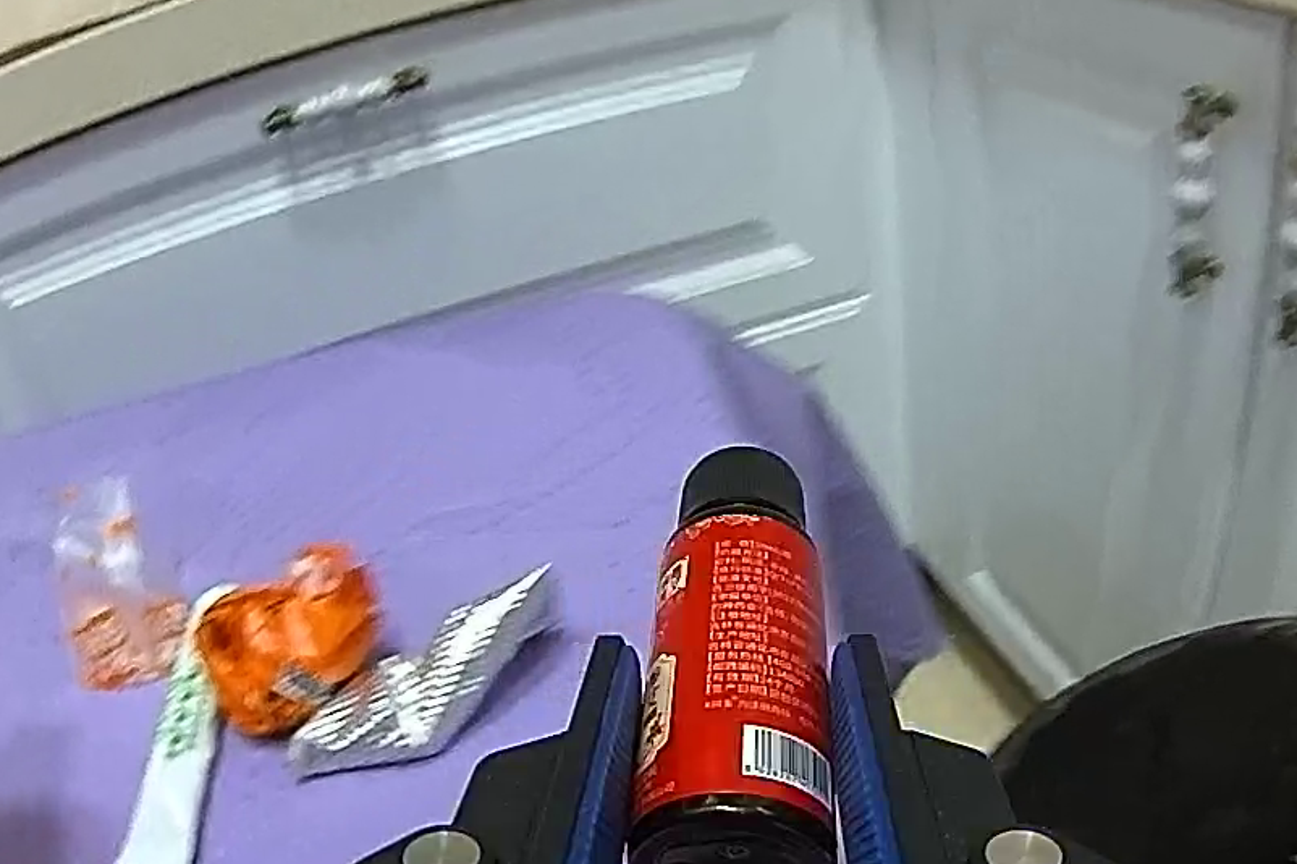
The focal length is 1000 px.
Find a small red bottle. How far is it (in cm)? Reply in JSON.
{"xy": [744, 672], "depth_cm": 11.3}
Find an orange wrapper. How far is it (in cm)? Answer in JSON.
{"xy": [291, 639], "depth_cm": 23.1}
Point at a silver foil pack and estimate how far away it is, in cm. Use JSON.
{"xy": [429, 688], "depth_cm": 23.6}
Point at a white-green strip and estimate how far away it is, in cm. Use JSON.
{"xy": [178, 753], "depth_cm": 22.7}
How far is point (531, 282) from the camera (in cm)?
74.2
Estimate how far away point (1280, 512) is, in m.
0.515
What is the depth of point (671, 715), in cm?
10.9
